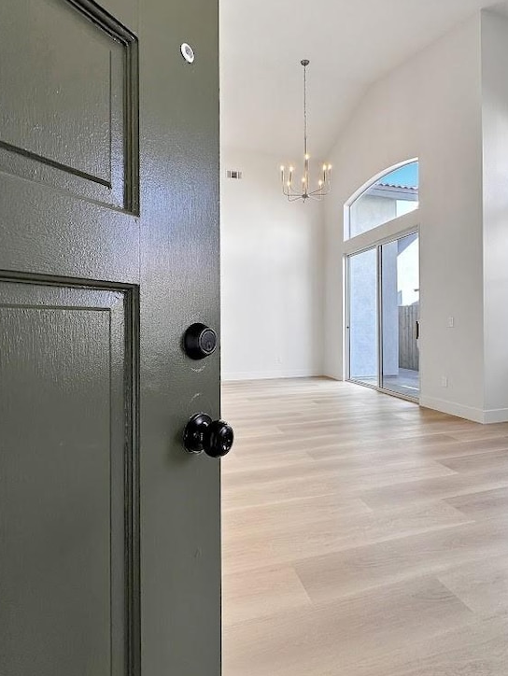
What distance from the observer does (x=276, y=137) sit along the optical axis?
7243mm

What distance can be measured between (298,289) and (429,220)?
321 centimetres

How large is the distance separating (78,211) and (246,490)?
247 cm

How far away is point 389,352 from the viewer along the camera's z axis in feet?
20.7

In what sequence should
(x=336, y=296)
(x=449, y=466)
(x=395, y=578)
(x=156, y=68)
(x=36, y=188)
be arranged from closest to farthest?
(x=36, y=188)
(x=156, y=68)
(x=395, y=578)
(x=449, y=466)
(x=336, y=296)

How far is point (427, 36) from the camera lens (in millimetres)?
4736

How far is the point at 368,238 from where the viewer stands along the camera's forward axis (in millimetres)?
6478

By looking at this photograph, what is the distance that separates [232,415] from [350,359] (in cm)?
329

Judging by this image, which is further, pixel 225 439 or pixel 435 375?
pixel 435 375

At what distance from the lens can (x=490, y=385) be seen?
437cm

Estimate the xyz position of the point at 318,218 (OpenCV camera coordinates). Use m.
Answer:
(1.26, -2.32, 8.03)

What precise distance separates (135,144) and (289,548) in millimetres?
1926

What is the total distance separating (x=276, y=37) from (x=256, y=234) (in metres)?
3.28

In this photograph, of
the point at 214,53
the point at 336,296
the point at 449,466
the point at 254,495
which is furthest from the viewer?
the point at 336,296

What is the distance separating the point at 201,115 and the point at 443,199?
4.85 m

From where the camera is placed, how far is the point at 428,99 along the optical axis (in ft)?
16.3

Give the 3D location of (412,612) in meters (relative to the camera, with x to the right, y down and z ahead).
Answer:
(0.57, 0.99, 1.56)

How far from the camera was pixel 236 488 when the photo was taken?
271 cm

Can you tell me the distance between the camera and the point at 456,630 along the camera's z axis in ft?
4.84

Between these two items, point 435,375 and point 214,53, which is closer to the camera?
point 214,53

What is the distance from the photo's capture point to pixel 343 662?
1332 mm

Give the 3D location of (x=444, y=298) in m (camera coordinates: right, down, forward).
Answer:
(2.18, -0.46, 4.84)

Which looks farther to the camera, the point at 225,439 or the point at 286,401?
the point at 286,401
